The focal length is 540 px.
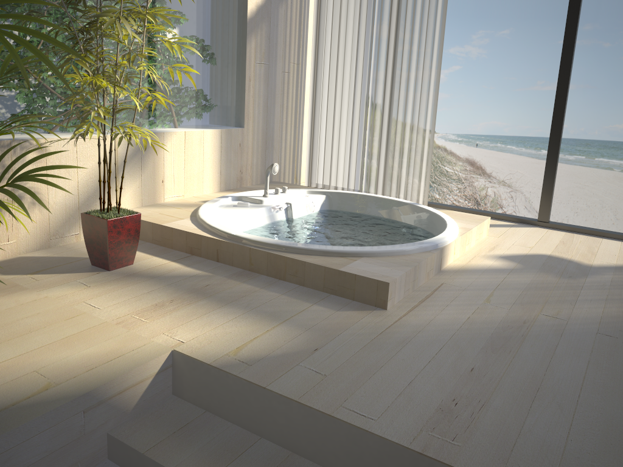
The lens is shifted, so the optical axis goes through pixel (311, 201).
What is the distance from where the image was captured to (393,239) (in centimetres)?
336

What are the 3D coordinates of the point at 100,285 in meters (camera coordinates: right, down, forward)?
(-0.95, 0.38, 2.42)

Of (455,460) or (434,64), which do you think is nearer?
(455,460)

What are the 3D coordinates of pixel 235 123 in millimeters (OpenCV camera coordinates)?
(-585, -598, 4123)

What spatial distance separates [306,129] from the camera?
16.1 ft

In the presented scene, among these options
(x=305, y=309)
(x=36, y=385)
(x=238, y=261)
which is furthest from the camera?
(x=238, y=261)

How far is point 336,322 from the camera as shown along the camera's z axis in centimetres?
217

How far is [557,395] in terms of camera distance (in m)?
1.72

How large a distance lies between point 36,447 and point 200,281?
112 centimetres

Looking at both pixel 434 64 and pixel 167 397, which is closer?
pixel 167 397

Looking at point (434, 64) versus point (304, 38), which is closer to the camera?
point (434, 64)

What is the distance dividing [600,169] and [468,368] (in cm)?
1275

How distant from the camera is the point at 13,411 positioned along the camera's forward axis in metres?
1.49

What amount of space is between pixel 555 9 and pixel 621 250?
11.0m

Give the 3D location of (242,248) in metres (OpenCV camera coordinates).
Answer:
(-0.35, 0.24, 2.71)

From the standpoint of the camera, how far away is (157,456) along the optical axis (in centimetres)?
159

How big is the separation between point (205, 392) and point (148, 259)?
1158 mm

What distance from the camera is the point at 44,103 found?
282cm

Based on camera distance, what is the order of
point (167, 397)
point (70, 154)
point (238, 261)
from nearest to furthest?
point (167, 397)
point (238, 261)
point (70, 154)

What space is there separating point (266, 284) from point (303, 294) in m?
0.20

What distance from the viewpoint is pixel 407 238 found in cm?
340

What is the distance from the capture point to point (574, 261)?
3169 millimetres

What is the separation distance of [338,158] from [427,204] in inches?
34.9
